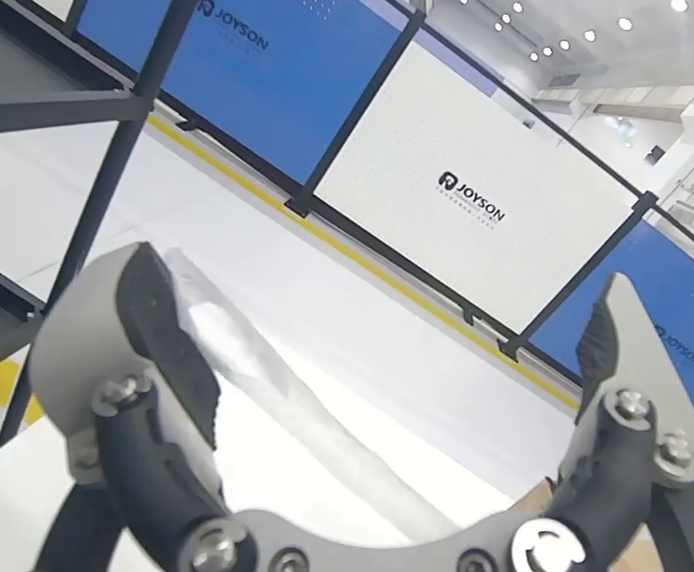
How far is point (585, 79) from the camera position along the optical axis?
243.60 inches

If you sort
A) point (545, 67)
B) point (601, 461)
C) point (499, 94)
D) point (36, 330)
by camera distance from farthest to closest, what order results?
point (545, 67) > point (499, 94) > point (36, 330) > point (601, 461)

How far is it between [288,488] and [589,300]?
245.6 centimetres

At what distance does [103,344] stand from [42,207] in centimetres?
166.2

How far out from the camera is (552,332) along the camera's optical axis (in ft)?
8.321

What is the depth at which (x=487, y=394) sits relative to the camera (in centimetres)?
212.1

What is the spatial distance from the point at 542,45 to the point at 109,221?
6.737 metres

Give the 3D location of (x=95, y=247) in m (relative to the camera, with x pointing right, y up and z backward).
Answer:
(-0.796, 0.124, -1.458)

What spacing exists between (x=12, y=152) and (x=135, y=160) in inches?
19.18

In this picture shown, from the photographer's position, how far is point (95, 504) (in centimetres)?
8.4

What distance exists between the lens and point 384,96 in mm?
2164

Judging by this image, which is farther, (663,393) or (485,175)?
(485,175)

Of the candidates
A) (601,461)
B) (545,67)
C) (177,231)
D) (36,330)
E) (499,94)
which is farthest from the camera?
(545,67)

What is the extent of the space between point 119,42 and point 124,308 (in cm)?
274.3

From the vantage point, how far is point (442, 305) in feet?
8.609

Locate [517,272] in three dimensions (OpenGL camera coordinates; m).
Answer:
(0.950, 0.074, -2.423)

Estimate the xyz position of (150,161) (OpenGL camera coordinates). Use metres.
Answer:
(-0.891, 0.566, -2.043)

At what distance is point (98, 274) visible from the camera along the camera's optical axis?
9.7 cm

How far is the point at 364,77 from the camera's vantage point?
214.2 cm

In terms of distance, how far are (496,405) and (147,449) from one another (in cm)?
221.2

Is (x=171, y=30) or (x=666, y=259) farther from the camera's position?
(x=666, y=259)

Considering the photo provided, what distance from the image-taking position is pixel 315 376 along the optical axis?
21.29 inches

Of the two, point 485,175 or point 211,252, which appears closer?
point 211,252
